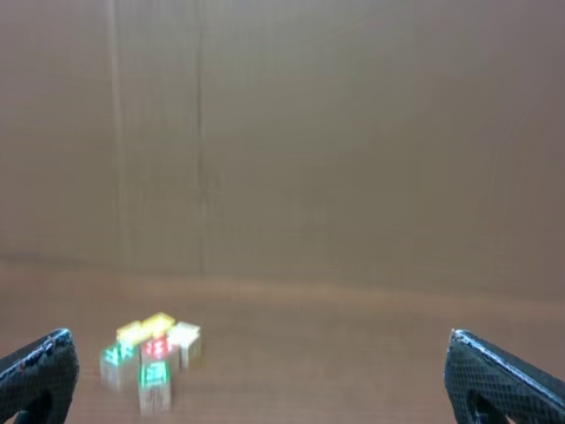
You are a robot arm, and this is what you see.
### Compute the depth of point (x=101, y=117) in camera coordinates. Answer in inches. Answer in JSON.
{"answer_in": 23.6}

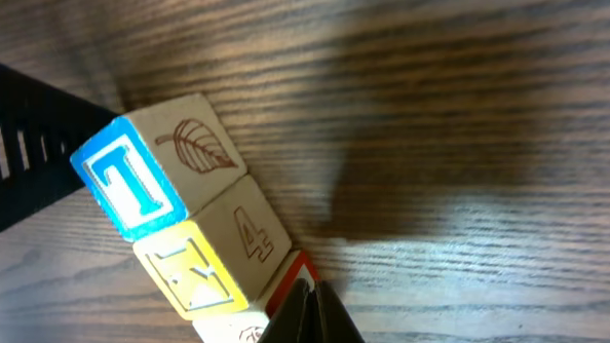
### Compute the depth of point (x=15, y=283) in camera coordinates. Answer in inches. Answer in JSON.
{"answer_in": 8.3}

